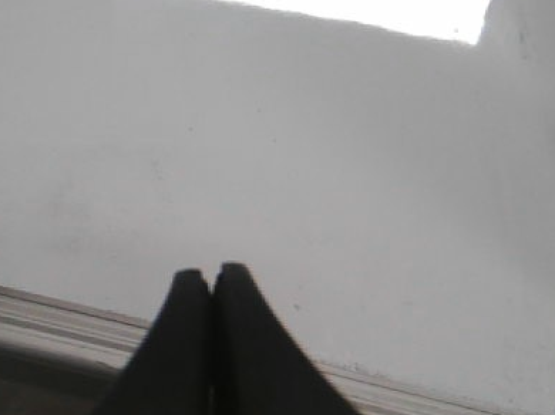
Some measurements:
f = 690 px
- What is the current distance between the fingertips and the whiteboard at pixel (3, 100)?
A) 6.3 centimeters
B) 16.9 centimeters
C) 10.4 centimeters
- B
